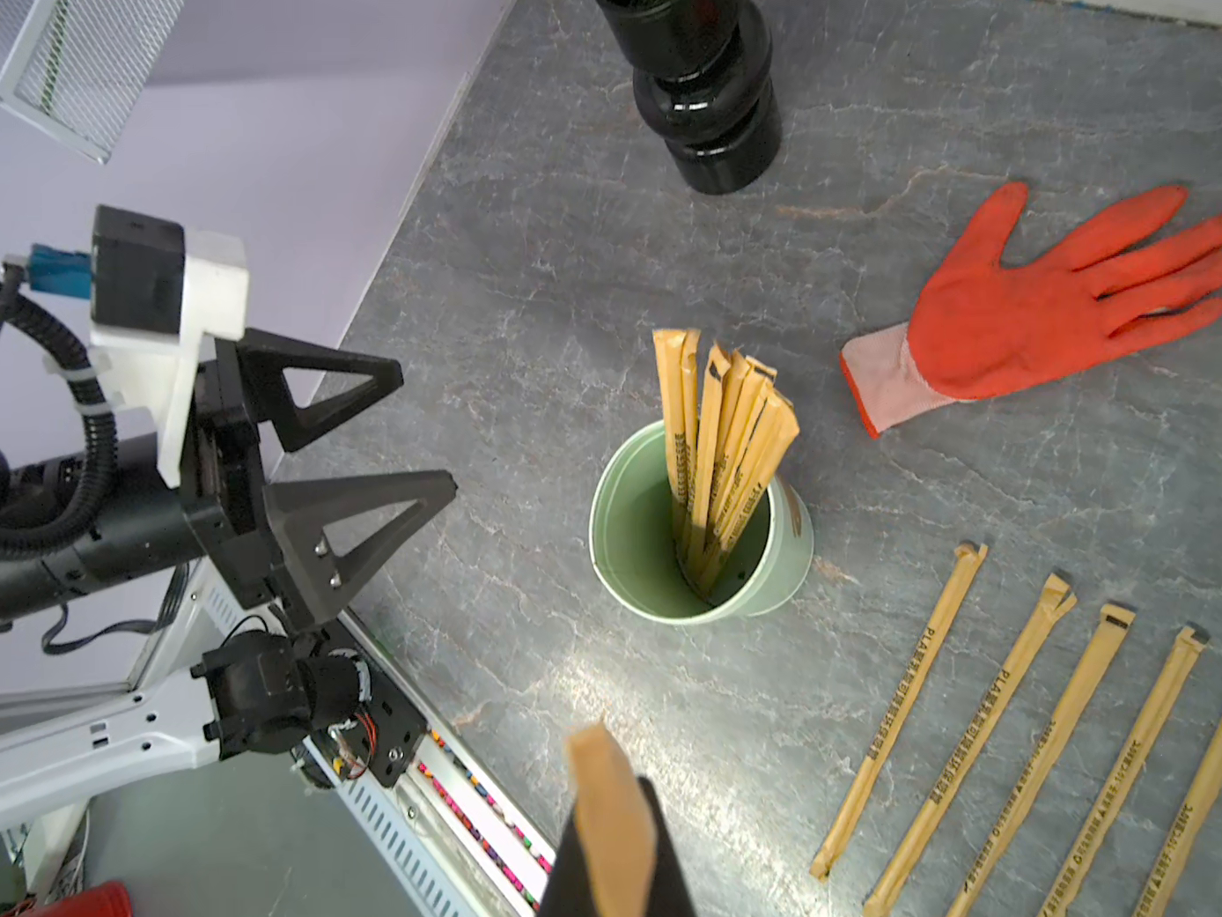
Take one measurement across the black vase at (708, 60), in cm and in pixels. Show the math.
True size ≈ 9.7 cm
Edges: (634, 90), (770, 36)
Apparent size = √((770 − 634)² + (90 − 36)²) = 146 px
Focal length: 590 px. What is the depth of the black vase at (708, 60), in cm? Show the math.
Depth = focal length × true size / apparent size = 590 × 9.7 / 146 = 39.2 cm
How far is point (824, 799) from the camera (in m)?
0.403
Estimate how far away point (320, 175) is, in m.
0.615
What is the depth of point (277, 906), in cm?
58.9
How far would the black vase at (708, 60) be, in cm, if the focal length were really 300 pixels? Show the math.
Depth = focal length × true size / apparent size = 300 × 9.7 / 146 = 19.9 cm
